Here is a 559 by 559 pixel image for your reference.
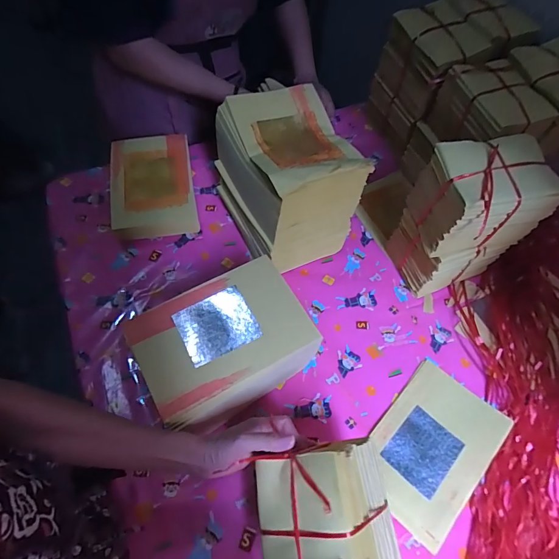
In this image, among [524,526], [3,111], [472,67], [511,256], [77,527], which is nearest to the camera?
[77,527]

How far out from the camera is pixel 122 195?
0.738 m

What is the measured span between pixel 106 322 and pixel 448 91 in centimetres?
73.6

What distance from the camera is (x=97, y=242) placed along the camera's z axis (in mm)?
761

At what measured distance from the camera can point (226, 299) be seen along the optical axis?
0.565 meters

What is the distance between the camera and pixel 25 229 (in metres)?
1.908

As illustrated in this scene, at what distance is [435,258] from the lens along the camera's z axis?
63.7 cm

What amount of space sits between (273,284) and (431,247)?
264mm

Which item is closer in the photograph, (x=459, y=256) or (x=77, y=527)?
(x=77, y=527)

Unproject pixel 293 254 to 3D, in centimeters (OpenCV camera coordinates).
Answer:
(2.4, -4.5, 68.9)

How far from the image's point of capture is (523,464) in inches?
23.40

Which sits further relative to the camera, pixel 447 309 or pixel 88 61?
pixel 88 61

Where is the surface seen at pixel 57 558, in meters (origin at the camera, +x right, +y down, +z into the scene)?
(-0.159, 0.200, 0.279)

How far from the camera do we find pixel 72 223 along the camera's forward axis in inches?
30.39

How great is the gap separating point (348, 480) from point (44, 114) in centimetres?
176.0

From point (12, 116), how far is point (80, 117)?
0.303m

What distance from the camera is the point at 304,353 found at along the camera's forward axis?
1.832 feet

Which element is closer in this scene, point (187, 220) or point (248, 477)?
point (248, 477)

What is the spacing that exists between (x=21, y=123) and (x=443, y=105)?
1654 mm

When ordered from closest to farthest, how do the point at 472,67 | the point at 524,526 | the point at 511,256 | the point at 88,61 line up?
1. the point at 524,526
2. the point at 472,67
3. the point at 511,256
4. the point at 88,61

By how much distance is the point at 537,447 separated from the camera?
1.988 ft

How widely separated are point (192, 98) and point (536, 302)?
814 millimetres

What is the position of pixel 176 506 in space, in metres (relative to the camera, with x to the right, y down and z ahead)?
(-0.146, 0.323, 0.554)
